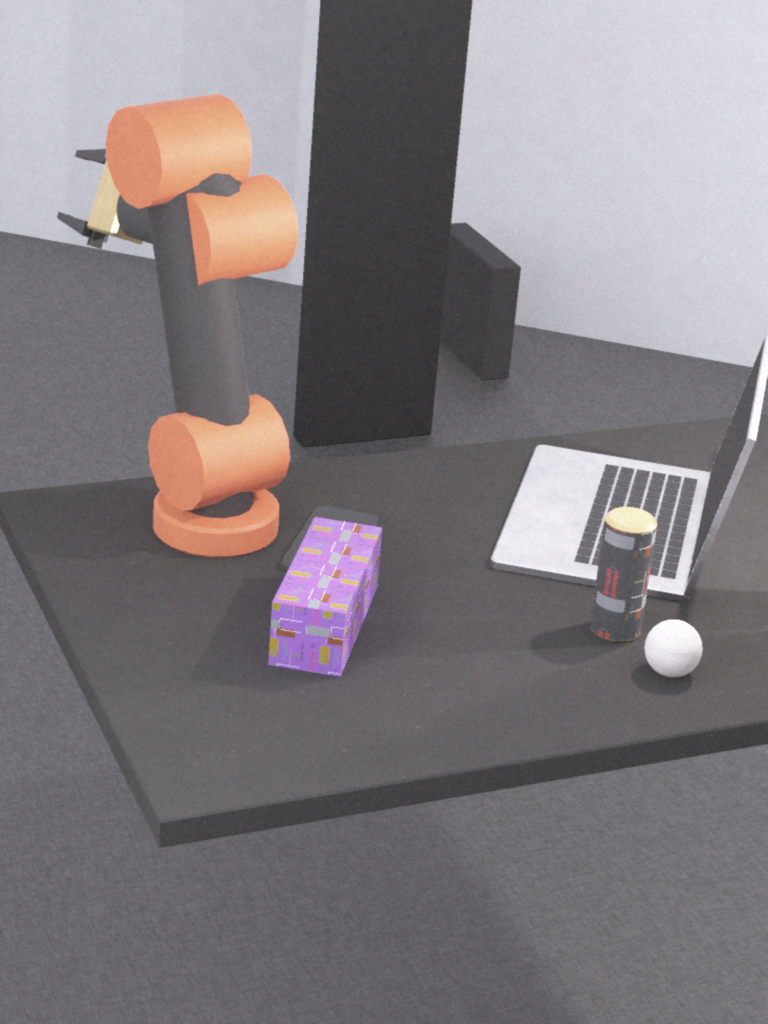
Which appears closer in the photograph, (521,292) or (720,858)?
(720,858)

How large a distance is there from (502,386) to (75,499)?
7.543 ft

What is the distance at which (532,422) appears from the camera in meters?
4.38

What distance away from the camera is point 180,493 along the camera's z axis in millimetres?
2225

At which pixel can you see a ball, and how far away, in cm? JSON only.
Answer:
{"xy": [673, 648], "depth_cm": 205.1}

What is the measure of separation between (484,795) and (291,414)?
1391mm

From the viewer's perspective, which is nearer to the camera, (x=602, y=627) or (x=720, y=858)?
(x=602, y=627)

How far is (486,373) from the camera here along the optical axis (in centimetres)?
454.9

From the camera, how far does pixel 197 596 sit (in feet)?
7.08

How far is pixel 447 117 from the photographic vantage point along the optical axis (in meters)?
3.96

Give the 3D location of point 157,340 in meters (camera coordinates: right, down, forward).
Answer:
(-0.504, -0.382, 4.620)

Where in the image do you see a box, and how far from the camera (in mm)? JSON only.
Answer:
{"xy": [325, 597], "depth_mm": 2028}

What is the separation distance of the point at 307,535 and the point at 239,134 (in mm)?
424

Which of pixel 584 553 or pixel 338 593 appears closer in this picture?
pixel 338 593

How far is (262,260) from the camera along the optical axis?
2.19 metres

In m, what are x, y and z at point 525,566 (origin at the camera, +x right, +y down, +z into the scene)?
(0.154, 0.059, 2.251)

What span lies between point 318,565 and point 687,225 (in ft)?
9.07

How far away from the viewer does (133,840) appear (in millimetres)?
2958

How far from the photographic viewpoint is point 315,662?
6.674 ft
